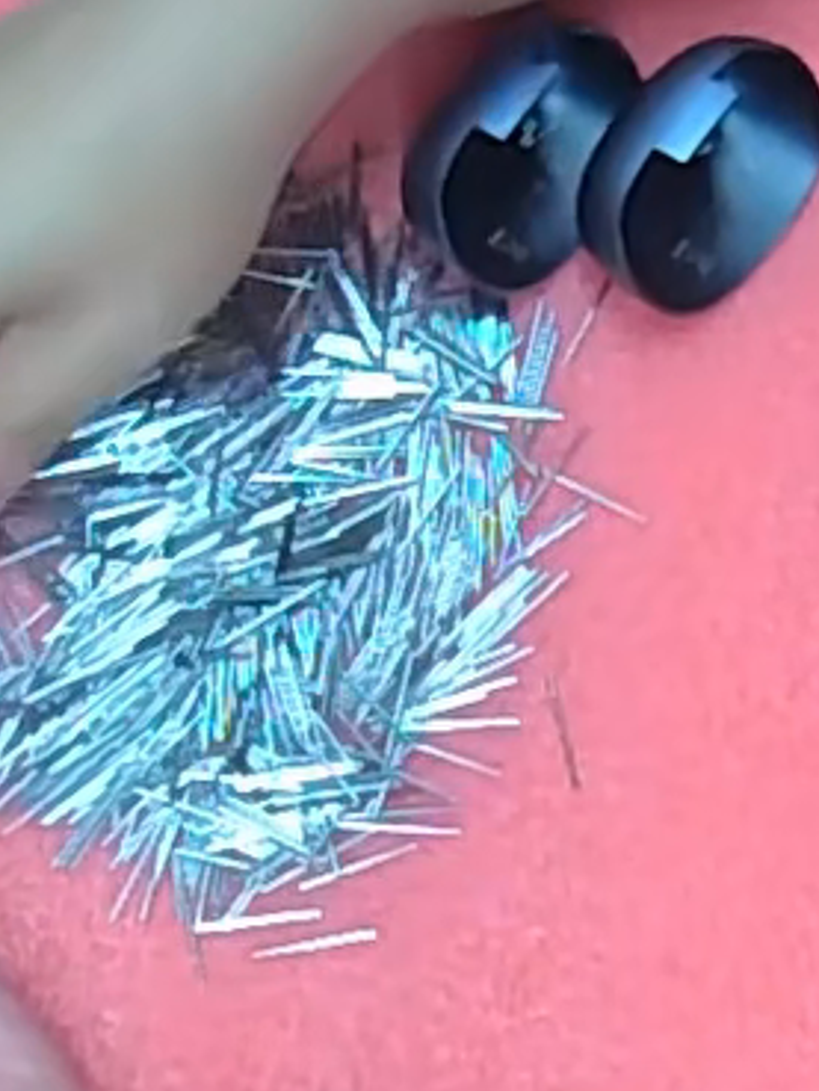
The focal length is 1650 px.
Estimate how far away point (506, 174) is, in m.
0.312
